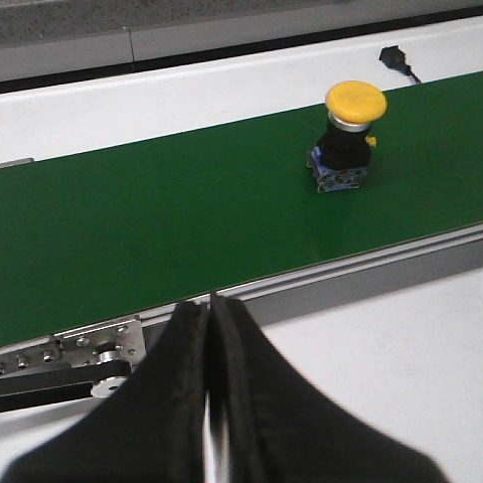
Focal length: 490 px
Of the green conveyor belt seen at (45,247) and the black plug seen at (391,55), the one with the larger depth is the black plug.
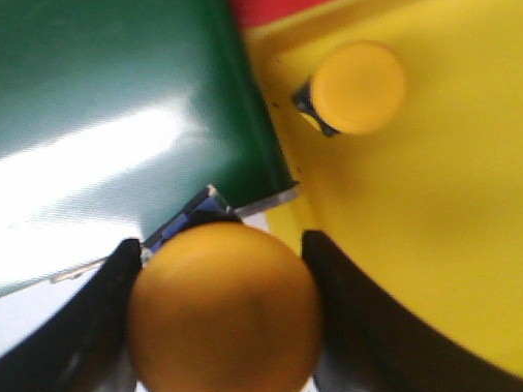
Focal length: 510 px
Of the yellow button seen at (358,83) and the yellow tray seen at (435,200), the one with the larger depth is the yellow tray.
